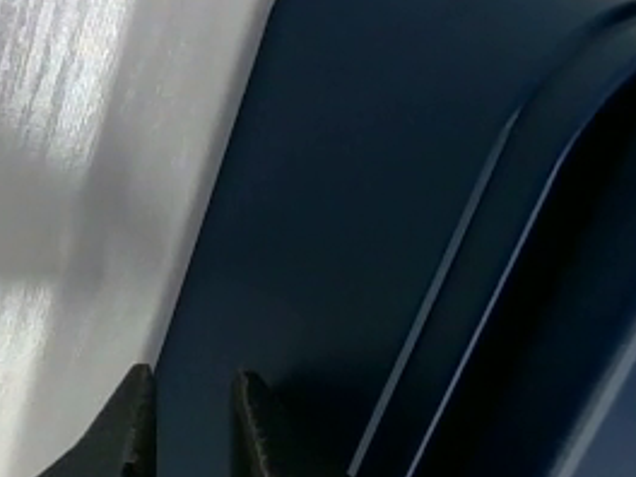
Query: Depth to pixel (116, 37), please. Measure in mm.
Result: 140 millimetres
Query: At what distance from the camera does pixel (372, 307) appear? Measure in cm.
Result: 13 centimetres
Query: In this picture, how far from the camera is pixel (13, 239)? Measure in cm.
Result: 15 centimetres
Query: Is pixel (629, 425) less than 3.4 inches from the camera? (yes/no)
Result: no
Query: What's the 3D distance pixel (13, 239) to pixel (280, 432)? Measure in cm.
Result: 6 centimetres
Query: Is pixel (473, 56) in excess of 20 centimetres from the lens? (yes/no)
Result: no
